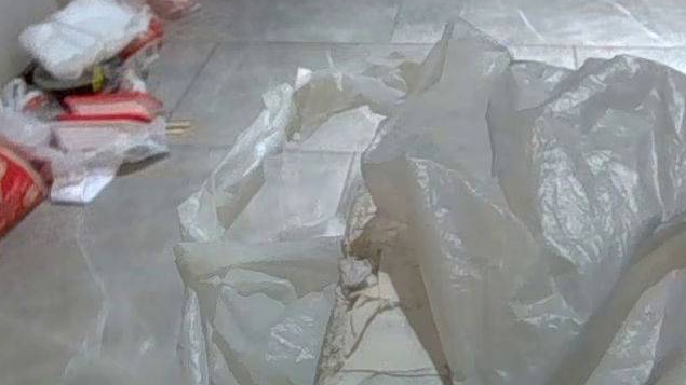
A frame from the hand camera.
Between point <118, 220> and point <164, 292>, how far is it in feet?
0.7 ft
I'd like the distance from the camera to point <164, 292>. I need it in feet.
3.5 ft
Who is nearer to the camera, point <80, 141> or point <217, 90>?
point <80, 141>
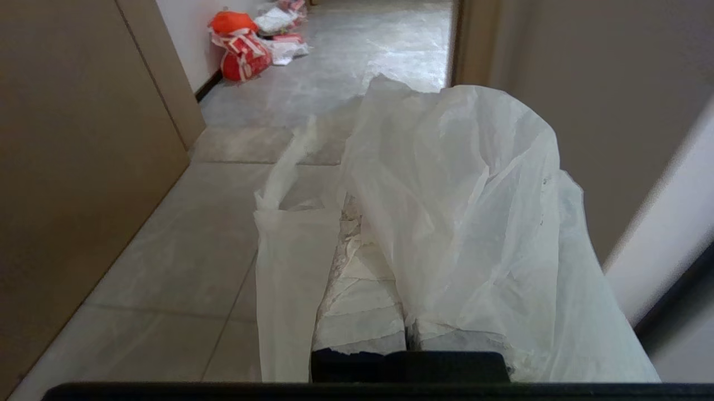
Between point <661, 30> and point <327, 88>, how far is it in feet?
4.7 ft
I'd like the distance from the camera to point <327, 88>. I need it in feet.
5.6 ft
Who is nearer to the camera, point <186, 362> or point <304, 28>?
point <186, 362>
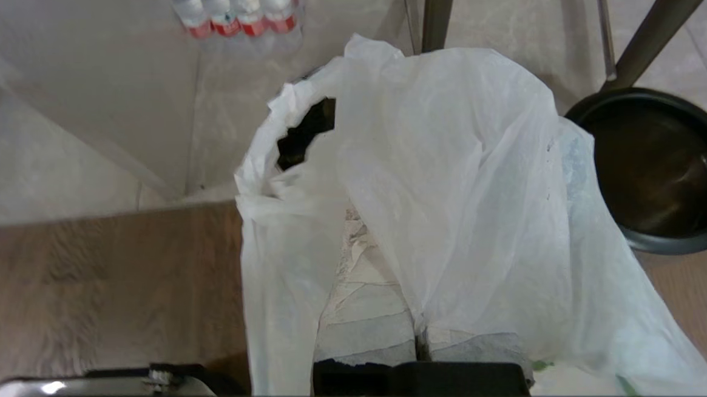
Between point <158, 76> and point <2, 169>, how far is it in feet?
1.5 ft
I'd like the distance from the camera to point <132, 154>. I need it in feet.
2.1 ft
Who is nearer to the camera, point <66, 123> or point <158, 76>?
point <66, 123>
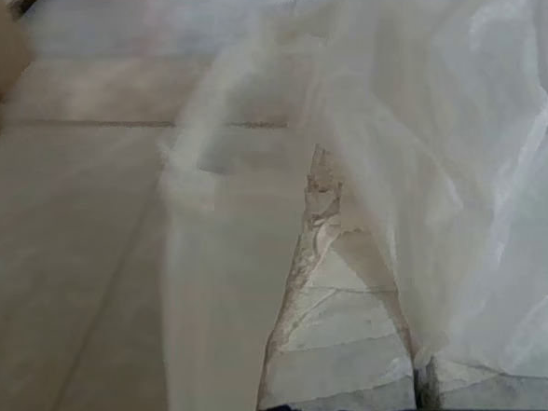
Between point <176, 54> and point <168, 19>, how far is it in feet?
0.6 ft
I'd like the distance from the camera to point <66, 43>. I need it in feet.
5.0 ft
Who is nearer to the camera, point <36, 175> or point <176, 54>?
point <36, 175>
